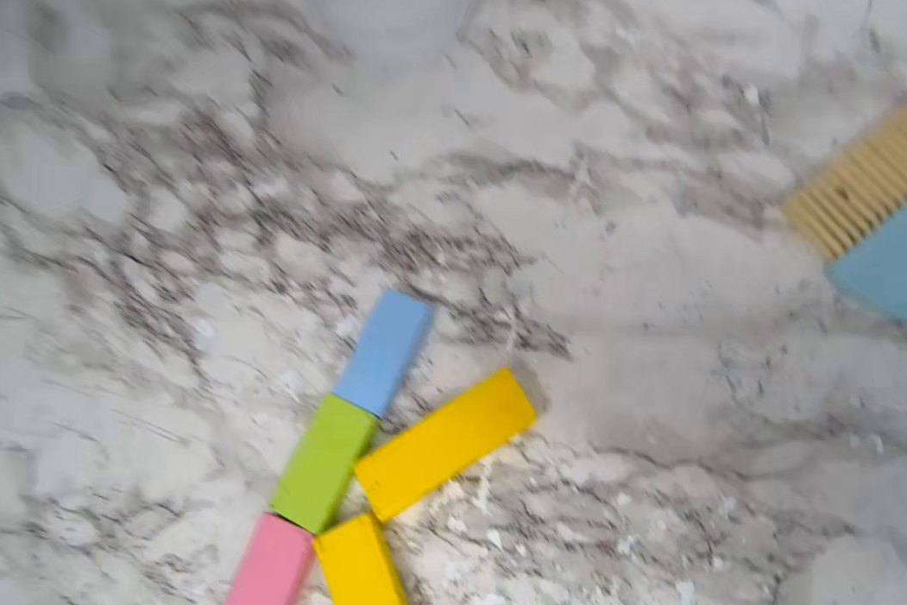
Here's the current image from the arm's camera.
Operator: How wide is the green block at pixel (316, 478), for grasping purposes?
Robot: Approximately 3.1 centimetres
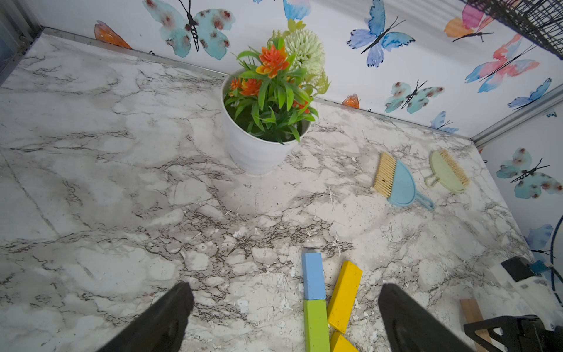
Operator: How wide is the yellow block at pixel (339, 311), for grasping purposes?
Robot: Approximately 3.5 centimetres
